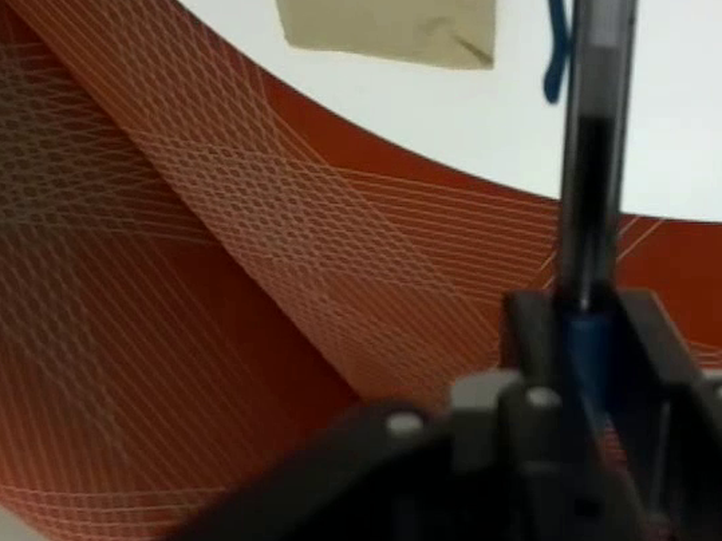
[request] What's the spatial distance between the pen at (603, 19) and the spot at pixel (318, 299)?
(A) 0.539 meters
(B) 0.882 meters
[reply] (B) 0.882 meters
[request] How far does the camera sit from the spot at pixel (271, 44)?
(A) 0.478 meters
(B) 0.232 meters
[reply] (A) 0.478 meters
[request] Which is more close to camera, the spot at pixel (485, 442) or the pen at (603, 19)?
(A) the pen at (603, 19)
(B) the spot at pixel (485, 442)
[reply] (B) the spot at pixel (485, 442)
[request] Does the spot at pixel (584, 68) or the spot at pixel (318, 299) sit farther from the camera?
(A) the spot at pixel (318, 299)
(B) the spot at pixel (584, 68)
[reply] (A) the spot at pixel (318, 299)
